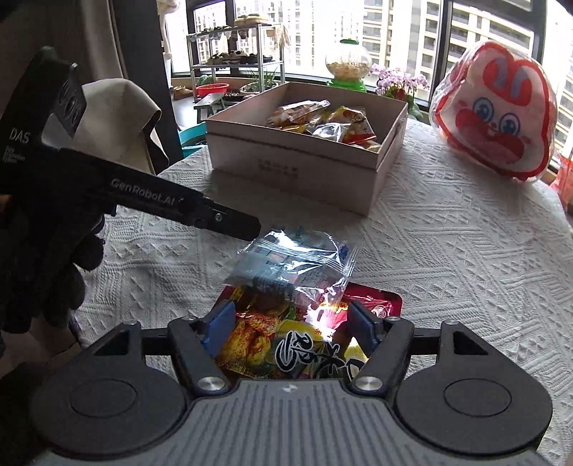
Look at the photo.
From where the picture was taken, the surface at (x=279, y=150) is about 250 millimetres away.
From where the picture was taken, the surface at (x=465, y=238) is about 229 millimetres away.
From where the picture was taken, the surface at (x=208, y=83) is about 2476 millimetres away.
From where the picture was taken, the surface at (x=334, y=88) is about 361 millimetres away.
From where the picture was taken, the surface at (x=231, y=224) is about 164 millimetres away.
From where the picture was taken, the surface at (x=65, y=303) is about 116 millimetres away.
